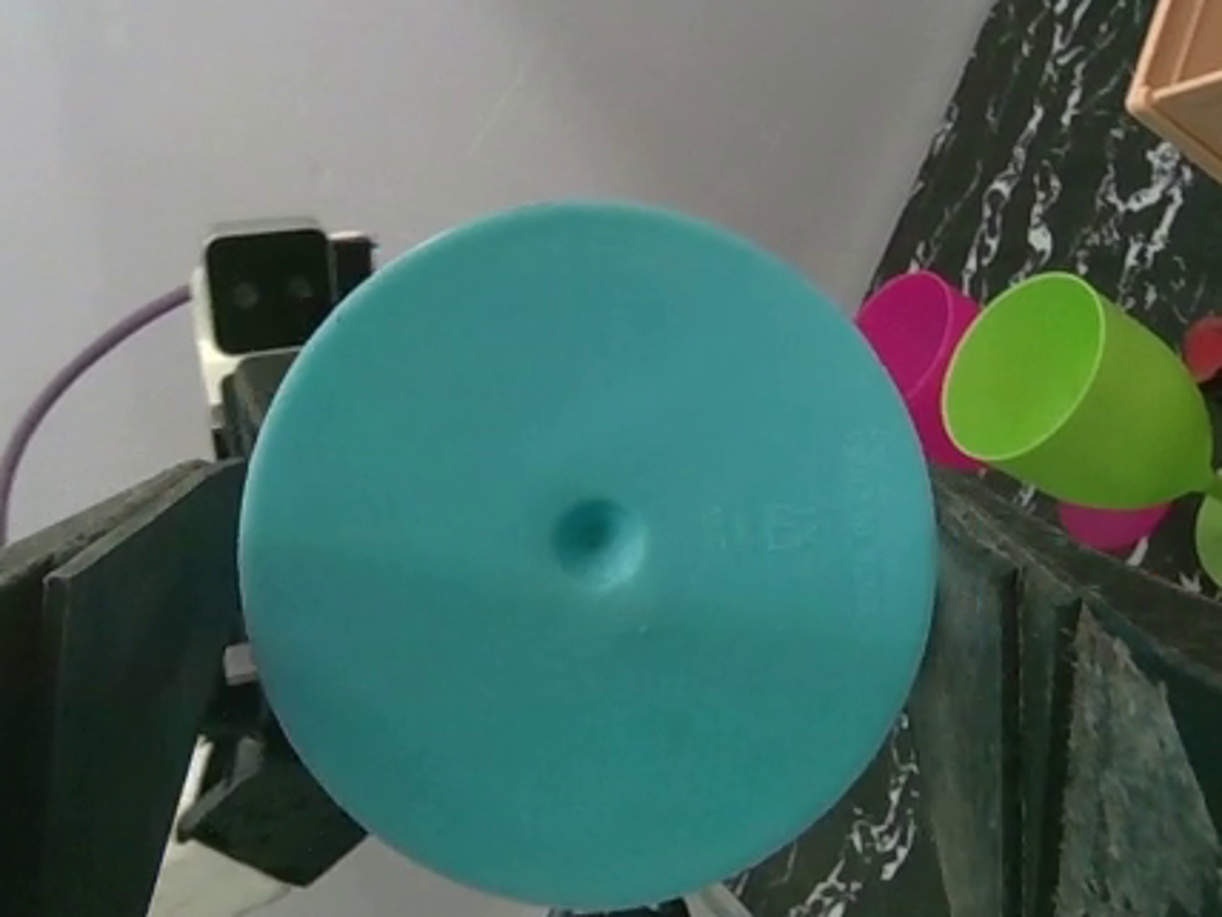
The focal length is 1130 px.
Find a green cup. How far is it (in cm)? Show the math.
Position in the image: (1134, 415)
Edge pixels: (965, 338), (1213, 462)
Size in pixels = sqrt((1213 - 965)^2 + (462 - 338)^2) = 277 px
True size: about 10.8 cm
Distance = focal length * true size / size in pixels = 1130 * 10.8 / 277 = 44.1 cm
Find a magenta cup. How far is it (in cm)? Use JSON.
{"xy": [917, 315], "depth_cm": 55.4}
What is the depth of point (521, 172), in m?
0.83
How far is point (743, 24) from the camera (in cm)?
88.5
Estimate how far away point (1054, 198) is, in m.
0.74
